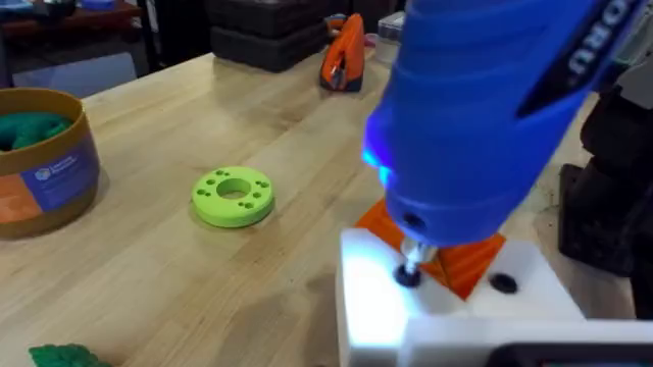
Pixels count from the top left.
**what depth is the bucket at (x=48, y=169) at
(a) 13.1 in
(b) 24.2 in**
(a) 13.1 in

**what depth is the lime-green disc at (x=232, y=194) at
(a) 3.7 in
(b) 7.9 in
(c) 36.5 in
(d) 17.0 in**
(d) 17.0 in

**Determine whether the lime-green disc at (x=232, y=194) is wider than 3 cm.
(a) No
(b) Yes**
(b) Yes

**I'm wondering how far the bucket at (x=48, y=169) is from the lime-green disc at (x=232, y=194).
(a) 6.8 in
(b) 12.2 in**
(a) 6.8 in

